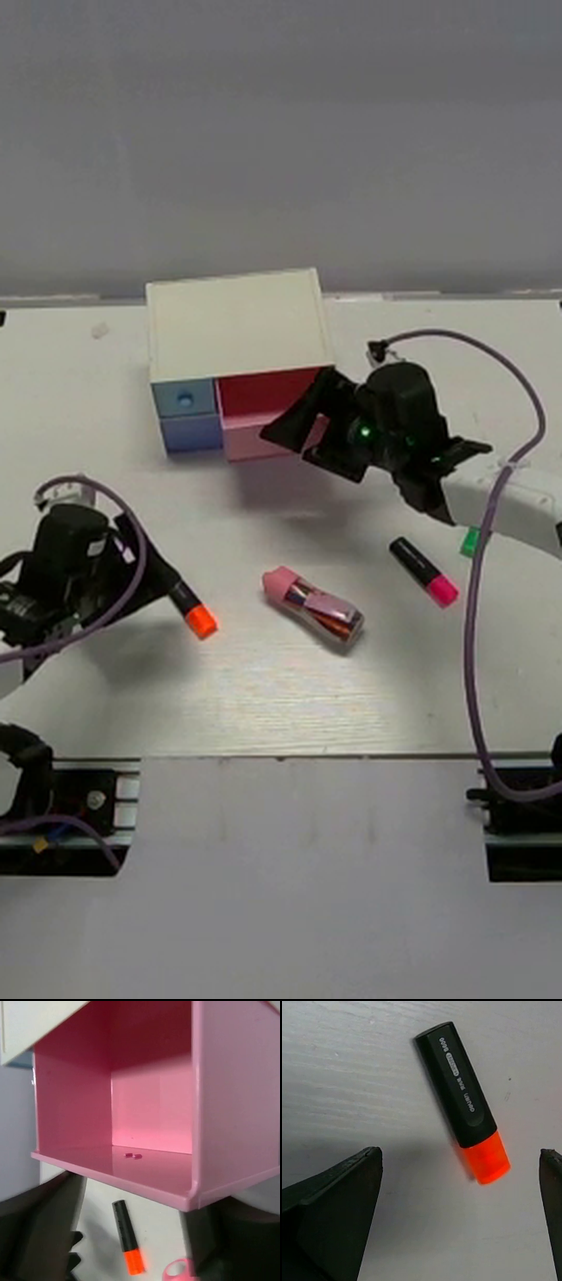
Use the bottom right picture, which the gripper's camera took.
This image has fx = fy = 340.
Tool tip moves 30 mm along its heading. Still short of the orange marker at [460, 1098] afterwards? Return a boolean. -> True
